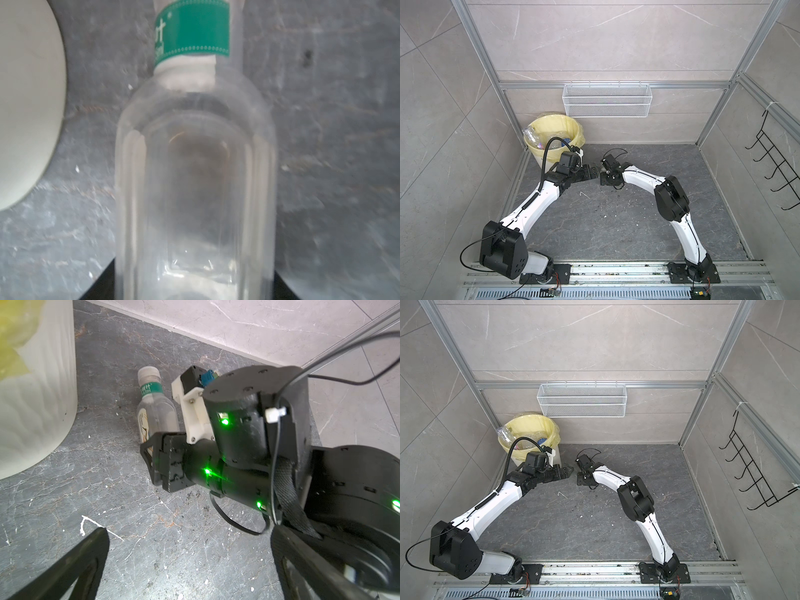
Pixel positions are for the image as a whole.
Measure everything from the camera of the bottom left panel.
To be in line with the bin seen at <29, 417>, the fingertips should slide 13.0 cm to the left.
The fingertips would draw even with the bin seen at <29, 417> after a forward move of 7.1 cm.
